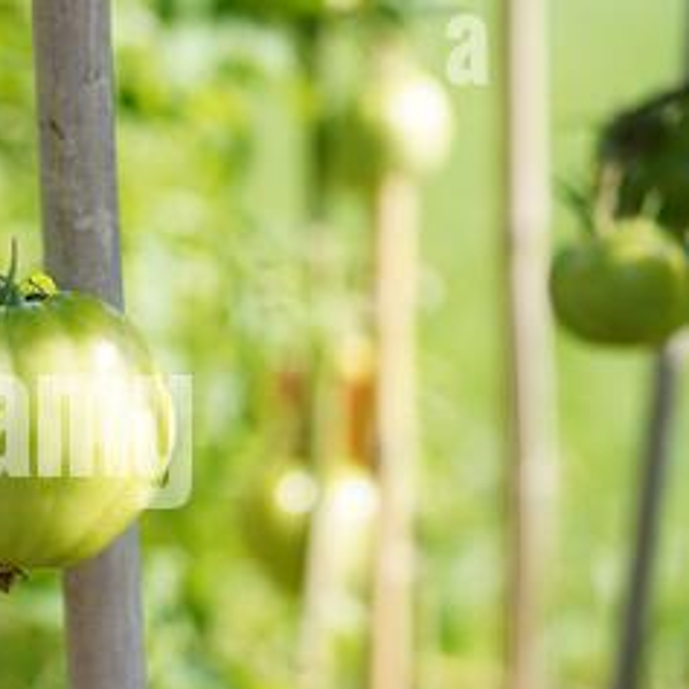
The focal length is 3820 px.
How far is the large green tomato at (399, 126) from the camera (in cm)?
190.1
